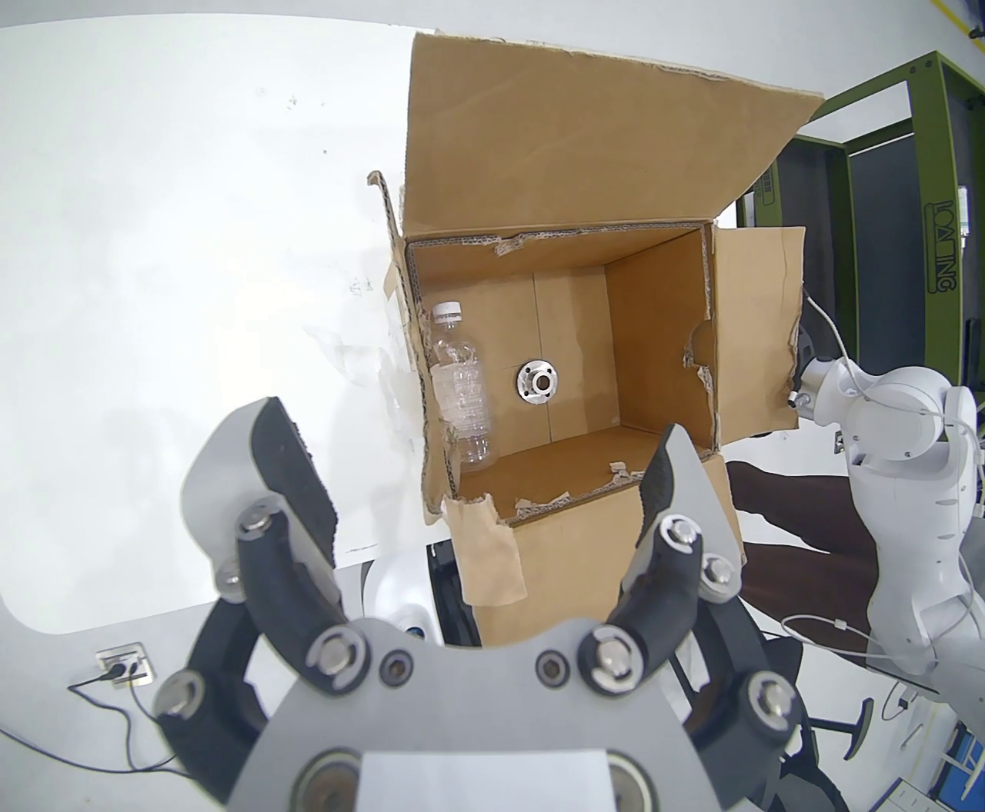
Operator: How far do you reckon the round metal flange at (539, 376) is from the box at (569, 184)?
Robot: 24.4 centimeters.
Operator: width check, the round metal flange at (539, 376) vs 4 centimeters: is it wider
Reply YES or NO.
Robot: YES.
Operator: Of the two, the round metal flange at (539, 376) and the bottle, which one is farther back?
Robot: The round metal flange.
Operator: So how far away from us is the box at (569, 184) in this picture?
Robot: 25.1 centimeters.
